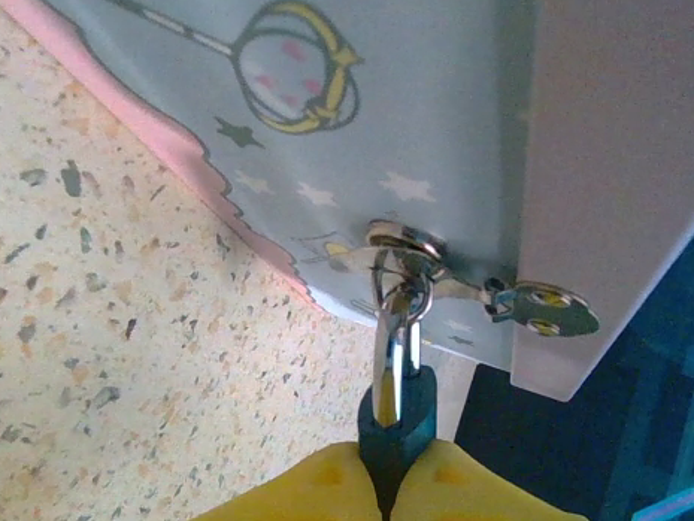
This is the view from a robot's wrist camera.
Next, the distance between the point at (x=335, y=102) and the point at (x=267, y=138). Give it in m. Roughly 0.016 m.
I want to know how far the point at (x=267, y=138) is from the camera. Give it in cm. Roughly 7.6 cm.
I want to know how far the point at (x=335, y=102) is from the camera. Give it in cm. Roughly 6.3 cm.
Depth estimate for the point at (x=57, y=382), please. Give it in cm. Roughly 8.9 cm.
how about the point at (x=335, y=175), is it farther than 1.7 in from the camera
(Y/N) Y.
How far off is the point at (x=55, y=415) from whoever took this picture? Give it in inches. Roughly 3.5 in.
